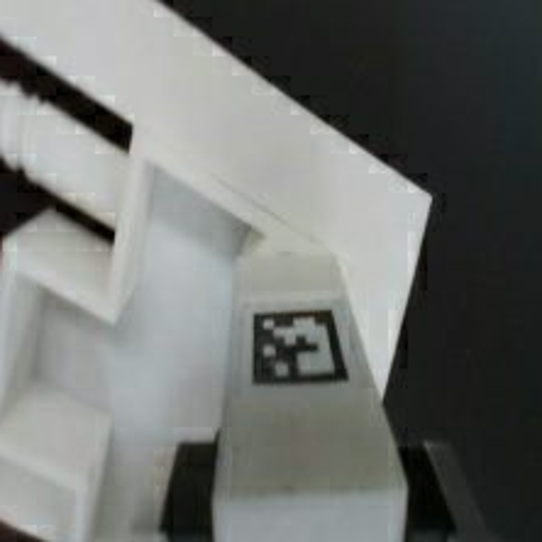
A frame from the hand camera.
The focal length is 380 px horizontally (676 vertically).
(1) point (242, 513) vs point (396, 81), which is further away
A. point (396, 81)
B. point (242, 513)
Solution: A
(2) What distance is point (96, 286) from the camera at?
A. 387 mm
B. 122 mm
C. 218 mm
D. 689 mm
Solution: B
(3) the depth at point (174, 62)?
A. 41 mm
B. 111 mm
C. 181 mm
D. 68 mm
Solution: B
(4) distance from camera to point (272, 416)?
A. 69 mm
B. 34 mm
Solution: A
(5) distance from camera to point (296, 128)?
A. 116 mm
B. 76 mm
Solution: A
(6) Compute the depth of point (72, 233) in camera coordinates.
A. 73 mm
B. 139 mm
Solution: B
